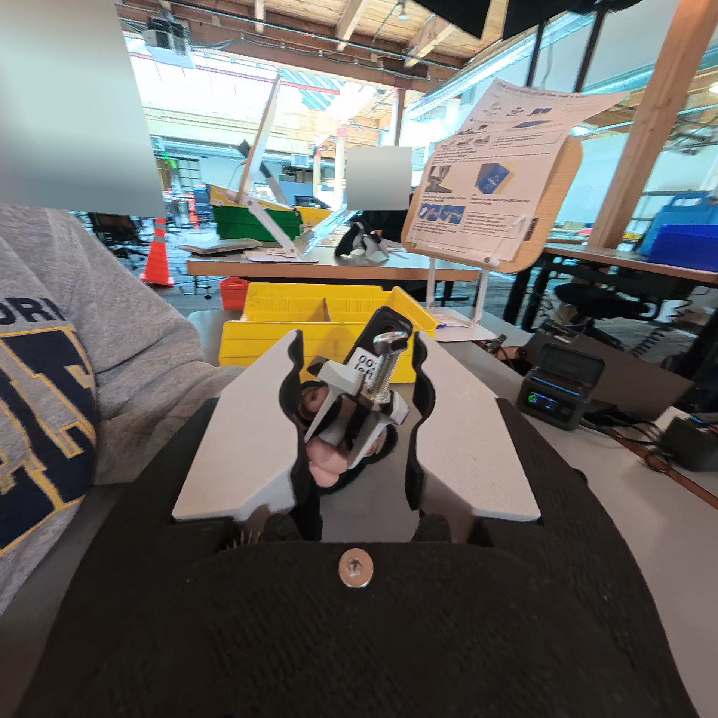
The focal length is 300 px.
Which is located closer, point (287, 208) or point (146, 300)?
point (146, 300)

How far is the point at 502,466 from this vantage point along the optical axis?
2.81 inches

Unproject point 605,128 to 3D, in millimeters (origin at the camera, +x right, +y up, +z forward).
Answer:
(2969, 2775, 3620)

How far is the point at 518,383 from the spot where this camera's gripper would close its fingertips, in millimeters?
435

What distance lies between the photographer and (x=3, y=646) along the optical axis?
0.571 feet

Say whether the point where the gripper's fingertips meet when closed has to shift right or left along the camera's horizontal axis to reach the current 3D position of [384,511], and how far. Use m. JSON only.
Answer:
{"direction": "right", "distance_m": 0.023}

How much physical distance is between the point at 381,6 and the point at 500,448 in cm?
631.2

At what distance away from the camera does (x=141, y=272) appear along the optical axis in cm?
365.6

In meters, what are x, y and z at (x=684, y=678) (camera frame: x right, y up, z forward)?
(0.197, -0.194, 0.183)

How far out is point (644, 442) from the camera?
377 mm

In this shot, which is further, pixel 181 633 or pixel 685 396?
pixel 685 396

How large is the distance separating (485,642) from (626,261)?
6.499 ft

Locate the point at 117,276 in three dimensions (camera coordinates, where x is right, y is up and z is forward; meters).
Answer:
(-0.263, 0.090, 0.328)

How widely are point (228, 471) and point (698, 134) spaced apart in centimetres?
489.3

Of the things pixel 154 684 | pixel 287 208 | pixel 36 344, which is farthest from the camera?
pixel 287 208

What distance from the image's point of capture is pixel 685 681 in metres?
0.182

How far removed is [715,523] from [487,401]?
0.380 metres

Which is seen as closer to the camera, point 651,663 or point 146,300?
point 651,663

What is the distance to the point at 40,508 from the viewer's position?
0.714 feet

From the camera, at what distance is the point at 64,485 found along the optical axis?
0.233 m

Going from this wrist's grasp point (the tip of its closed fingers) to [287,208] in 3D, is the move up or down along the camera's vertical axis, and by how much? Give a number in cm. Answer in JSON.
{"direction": "up", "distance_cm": 50.6}

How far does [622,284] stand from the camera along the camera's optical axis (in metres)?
1.565

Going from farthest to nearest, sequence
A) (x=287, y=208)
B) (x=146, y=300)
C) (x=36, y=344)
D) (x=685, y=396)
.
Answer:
(x=685, y=396), (x=287, y=208), (x=146, y=300), (x=36, y=344)

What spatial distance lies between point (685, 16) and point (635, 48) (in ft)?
6.201

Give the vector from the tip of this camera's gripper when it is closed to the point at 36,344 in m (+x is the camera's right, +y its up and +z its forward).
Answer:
(-0.251, -0.002, 0.081)

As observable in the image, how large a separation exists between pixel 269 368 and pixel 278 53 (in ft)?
21.766

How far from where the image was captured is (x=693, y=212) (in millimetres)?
1487
